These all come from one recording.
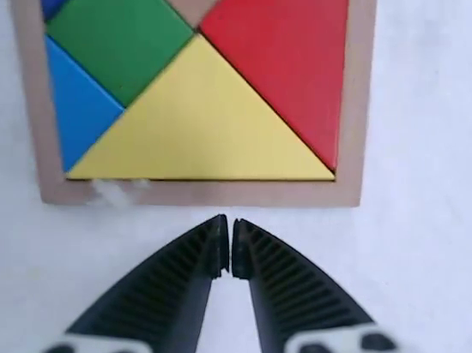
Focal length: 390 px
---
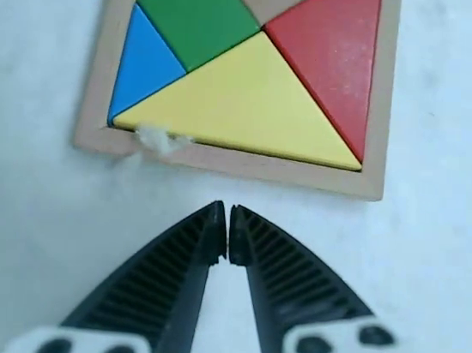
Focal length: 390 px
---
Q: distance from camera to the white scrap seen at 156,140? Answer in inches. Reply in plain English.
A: Seen from the camera, the white scrap seen at 156,140 lies at a depth of 6.2 in.
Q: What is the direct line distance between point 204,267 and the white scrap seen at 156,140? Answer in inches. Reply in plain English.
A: The white scrap seen at 156,140 lies at a distance from point 204,267 of about 2.5 in.
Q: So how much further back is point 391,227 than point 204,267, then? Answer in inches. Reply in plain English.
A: Relative to the camera, point 391,227 is deeper than point 204,267 by 2.2 in.
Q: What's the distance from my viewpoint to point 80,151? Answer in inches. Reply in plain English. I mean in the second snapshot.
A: The distance between the camera and point 80,151 comes out to 6.2 in.
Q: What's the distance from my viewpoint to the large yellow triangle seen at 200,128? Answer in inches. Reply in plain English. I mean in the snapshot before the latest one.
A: From the lens, the large yellow triangle seen at 200,128 is about 5.6 in away.
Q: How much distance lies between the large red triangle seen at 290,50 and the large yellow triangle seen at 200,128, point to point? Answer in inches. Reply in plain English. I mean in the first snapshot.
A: The vector from the large red triangle seen at 290,50 to the large yellow triangle seen at 200,128 has a length of 1.7 in.
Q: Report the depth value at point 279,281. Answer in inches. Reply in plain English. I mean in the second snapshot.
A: The range from the camera to point 279,281 is 3.8 in.
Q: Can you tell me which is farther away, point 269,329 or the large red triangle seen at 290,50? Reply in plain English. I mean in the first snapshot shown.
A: Of point 269,329 and the large red triangle seen at 290,50, the one with the larger depth is the large red triangle seen at 290,50.
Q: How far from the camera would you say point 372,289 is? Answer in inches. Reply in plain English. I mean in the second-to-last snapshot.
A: The distance between the camera and point 372,289 comes out to 6.7 in.
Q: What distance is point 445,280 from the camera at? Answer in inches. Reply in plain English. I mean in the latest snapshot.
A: Point 445,280 has a depth from the camera of 6.5 in.
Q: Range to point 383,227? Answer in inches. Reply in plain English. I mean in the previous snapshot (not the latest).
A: The scene depth at point 383,227 is 6.4 in.
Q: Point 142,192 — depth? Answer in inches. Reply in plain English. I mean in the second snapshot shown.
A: From the look of it, point 142,192 is 6.2 in from the camera.
